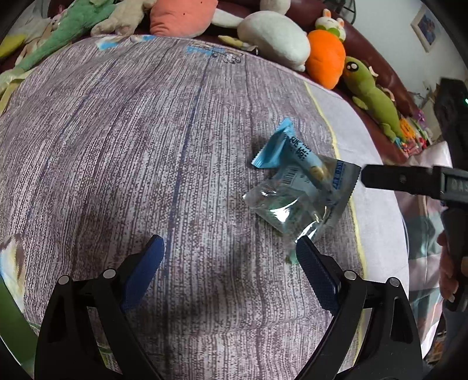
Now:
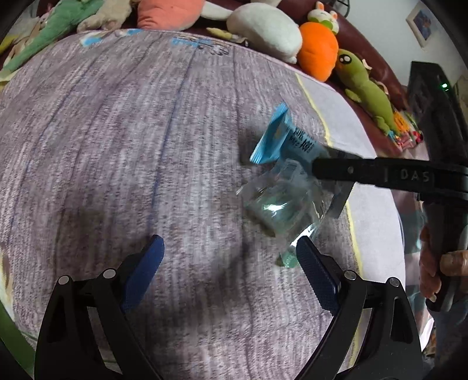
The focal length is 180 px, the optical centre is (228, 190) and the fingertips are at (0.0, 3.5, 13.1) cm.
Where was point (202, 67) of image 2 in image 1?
[216, 75]
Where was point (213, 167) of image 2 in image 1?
[229, 169]
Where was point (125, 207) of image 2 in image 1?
[147, 204]
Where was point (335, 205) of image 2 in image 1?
[337, 209]
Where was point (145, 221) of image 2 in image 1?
[167, 217]
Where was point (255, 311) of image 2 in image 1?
[267, 303]
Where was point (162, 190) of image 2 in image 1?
[183, 189]
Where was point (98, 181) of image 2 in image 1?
[121, 179]
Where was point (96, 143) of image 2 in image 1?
[118, 144]
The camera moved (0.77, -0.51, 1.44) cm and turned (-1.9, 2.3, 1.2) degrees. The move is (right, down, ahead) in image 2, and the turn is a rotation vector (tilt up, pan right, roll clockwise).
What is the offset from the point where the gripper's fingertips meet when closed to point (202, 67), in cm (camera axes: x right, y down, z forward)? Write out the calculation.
In image 1: (216, 75)
Lens distortion: too large to triangulate
Estimated depth ≈ 23.6 cm
Right of the camera ≈ -4.2 cm
Down from the camera ≈ -19.6 cm
From the fingertips = (right, down, depth) − fingertips = (-4.2, -19.6, 23.6) − (0.0, 3.5, 13.1) = (-4.2, -23.1, 10.5) cm
If I closed now, would that point be between the fingertips? no
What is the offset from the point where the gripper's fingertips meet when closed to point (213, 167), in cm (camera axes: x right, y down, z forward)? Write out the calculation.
In image 1: (229, 169)
Lens distortion: small
Corrected for the turn = (229, 169) rotated by (1.9, -2.3, -1.2) degrees = (221, 163)
Parallax in x = 221 − 213 = 8 px, too small to triangulate
Estimated depth ≈ 16.4 cm
Right of the camera = (x − centre x) × depth / focal length = (213 − 228) × 16.4 / 180 = -1.4 cm
Down from the camera = (y − centre y) × depth / focal length = (167 − 190) × 16.4 / 180 = -2.1 cm
From the fingertips = (right, down, depth) − fingertips = (-1.4, -2.1, 16.4) − (0.0, 3.5, 13.1) = (-1.4, -5.6, 3.3) cm
If I closed now, would that point be between the fingertips? no
